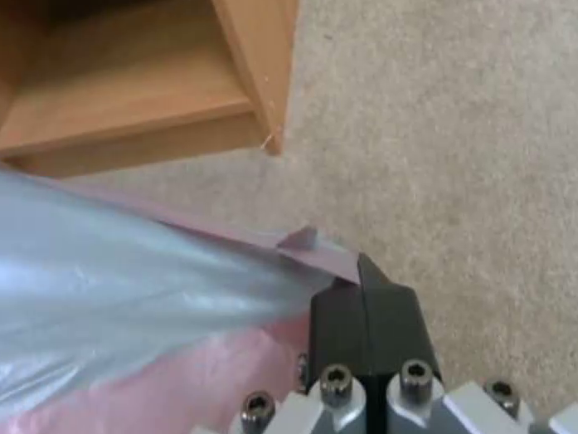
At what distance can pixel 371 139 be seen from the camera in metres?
0.51

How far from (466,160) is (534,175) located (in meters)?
0.07

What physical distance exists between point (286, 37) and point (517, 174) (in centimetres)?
34.0

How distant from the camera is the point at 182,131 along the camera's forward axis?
22.09 inches

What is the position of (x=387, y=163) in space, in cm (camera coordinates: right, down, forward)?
(12.0, -4.9, 48.4)

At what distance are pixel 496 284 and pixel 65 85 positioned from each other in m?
0.59

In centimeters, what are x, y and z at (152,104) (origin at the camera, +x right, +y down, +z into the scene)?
(-16.9, -10.6, 52.9)

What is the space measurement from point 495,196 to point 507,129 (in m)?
0.08

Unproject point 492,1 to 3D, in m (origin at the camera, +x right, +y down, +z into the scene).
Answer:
(0.287, -0.229, 0.552)

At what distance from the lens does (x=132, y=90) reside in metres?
0.55

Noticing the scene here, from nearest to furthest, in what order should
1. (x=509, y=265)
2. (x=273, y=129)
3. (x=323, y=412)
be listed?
(x=323, y=412) → (x=509, y=265) → (x=273, y=129)

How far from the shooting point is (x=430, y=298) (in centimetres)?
39.5

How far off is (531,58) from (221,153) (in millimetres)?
414

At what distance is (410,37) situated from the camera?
56.3 cm

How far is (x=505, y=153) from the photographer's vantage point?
446 millimetres

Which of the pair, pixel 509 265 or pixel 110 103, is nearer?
pixel 509 265

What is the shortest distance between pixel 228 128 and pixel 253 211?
0.10 metres

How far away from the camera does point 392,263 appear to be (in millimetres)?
424

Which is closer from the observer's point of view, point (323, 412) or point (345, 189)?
point (323, 412)

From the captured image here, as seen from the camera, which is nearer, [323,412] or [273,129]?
[323,412]

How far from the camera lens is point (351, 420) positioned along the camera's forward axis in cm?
8.5

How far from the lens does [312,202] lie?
488mm

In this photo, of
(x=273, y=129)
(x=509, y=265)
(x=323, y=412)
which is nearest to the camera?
(x=323, y=412)
